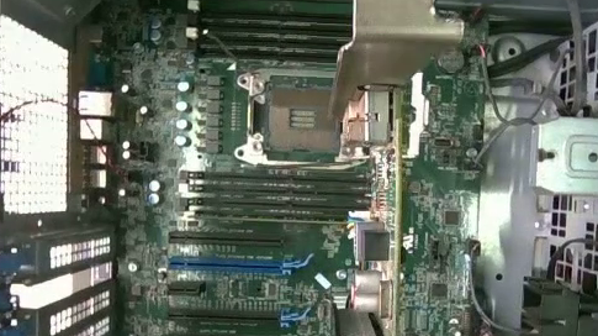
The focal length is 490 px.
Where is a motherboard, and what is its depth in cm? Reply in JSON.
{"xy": [258, 205], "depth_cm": 37.7}
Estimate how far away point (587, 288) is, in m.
0.34
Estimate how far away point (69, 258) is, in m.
0.31
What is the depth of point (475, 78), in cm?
37.9
